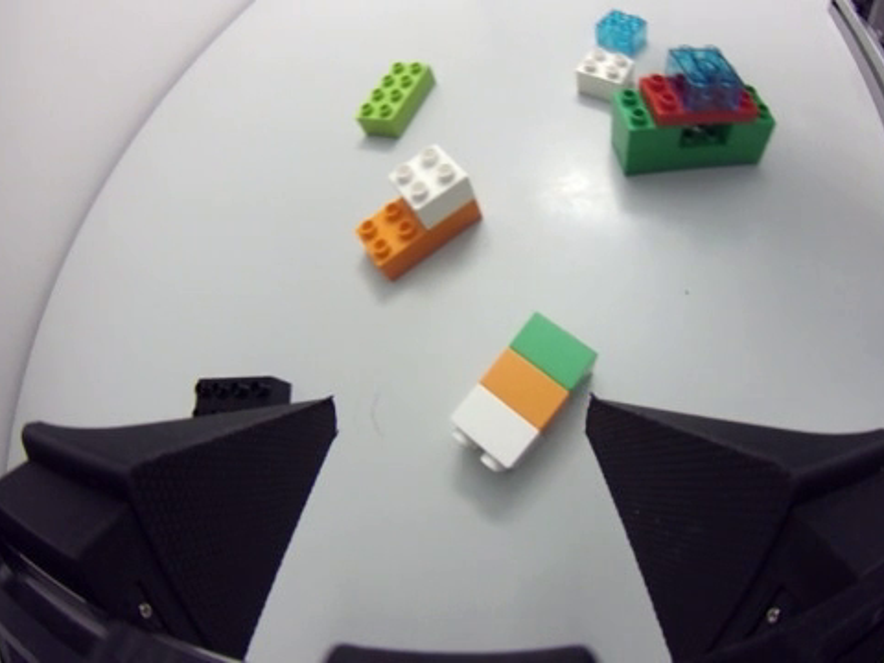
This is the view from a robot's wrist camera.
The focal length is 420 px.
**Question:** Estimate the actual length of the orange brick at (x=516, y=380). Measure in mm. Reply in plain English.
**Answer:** Measured end to end, the orange brick at (x=516, y=380) is approximately 31 millimeters.

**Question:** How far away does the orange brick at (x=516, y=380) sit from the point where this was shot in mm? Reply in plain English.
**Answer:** The orange brick at (x=516, y=380) appears at a camera distance of 161 millimeters.

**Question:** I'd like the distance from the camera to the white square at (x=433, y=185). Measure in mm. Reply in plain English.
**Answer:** Looking through the camera, the white square at (x=433, y=185) is about 200 millimeters away.

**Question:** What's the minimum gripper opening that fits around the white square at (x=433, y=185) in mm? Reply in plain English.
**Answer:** Measured across, the white square at (x=433, y=185) comes to 30 millimeters.

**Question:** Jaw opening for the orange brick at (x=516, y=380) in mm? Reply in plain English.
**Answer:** For the orange brick at (x=516, y=380), the width is 18 millimeters.

